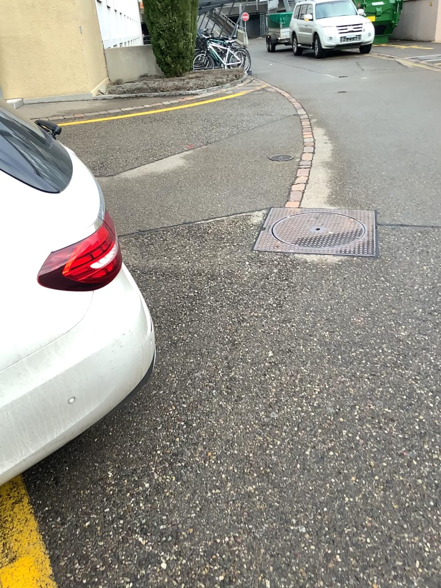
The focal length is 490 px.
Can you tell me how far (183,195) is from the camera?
4.31m

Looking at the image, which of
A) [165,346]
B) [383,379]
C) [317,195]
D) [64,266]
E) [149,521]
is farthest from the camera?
[317,195]

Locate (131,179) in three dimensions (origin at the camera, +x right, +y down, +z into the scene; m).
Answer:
(-0.85, -1.04, 4.69)

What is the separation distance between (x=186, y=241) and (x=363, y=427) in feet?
6.60

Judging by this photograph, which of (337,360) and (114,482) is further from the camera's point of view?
(337,360)

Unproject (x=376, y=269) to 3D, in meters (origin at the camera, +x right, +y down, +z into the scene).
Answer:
(0.98, -0.12, 3.05)

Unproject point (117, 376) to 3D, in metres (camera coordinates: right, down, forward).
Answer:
(-0.33, 0.29, 1.57)

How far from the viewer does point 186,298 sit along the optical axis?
2842 mm

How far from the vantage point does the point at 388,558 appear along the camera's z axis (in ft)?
4.86

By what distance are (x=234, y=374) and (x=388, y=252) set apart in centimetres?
157

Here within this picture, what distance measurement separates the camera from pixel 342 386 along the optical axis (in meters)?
2.15

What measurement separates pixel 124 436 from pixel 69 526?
403mm

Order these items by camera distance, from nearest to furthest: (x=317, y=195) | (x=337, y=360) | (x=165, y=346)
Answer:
(x=337, y=360) → (x=165, y=346) → (x=317, y=195)

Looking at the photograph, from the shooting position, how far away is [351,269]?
3078 millimetres

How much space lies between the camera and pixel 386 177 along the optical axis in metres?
4.54

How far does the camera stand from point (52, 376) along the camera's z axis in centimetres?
140

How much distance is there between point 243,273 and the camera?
308 cm

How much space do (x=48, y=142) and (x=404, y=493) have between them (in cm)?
171

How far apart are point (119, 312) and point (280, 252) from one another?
1970 millimetres

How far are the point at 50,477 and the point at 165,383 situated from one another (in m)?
0.63

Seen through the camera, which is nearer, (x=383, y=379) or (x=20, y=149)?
(x=20, y=149)

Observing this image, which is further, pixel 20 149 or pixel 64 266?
pixel 20 149

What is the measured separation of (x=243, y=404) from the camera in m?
2.08
